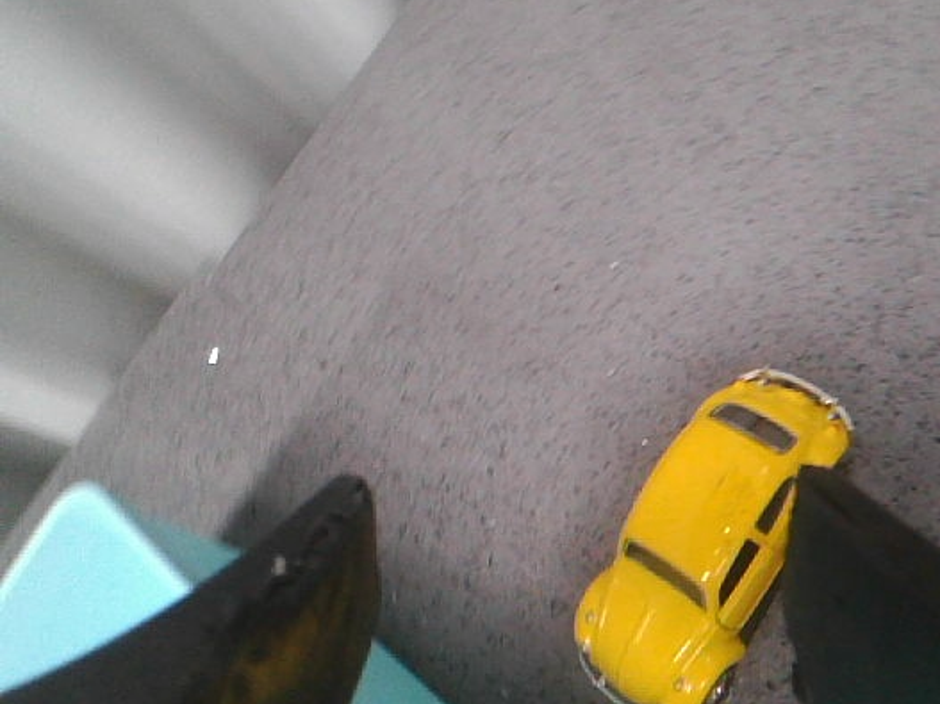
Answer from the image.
How far forward of the tool tip is the yellow beetle, along the tool axis, in centimeters?
Answer:
11.2 cm
Find the left/right offset of the yellow beetle relative to the tips of the gripper. Report lengths in centimeters.
Answer:
3.9 cm right
